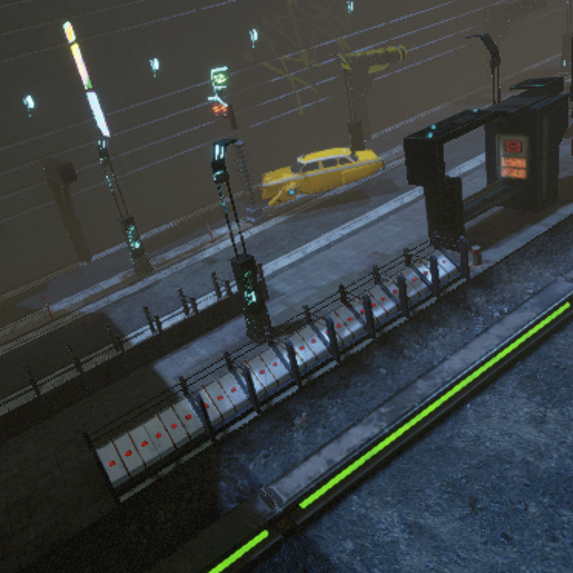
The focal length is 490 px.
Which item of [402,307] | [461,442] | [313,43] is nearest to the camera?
[461,442]

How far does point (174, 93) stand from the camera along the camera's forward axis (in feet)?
73.7

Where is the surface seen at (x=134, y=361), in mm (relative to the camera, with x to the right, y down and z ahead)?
(-4324, 2083, 13491)

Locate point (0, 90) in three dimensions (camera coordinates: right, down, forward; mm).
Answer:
(-11659, -8021, 18088)

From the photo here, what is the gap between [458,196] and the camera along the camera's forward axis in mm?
15321

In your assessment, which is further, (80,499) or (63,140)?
(63,140)

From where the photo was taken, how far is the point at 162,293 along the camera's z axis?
17.5m

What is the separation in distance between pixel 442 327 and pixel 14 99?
18.2m

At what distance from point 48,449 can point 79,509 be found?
2.32 metres

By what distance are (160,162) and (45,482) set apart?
1632cm

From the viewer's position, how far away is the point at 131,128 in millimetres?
21718

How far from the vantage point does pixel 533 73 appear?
3592 cm

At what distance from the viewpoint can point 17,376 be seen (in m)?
14.4

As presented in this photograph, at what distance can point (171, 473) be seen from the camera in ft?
33.7

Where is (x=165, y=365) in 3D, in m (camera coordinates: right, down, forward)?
(-3.45, 2.20, 13.56)

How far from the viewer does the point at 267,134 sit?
26.3 metres

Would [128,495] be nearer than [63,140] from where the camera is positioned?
Yes

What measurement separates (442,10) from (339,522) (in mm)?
31652

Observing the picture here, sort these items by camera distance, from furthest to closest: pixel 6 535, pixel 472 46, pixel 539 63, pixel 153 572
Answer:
pixel 539 63
pixel 472 46
pixel 6 535
pixel 153 572

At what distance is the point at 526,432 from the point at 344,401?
12.1 feet

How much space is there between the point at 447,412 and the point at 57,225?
17.6m

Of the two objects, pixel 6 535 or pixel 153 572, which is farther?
pixel 6 535

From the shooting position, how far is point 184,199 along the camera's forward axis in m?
24.6
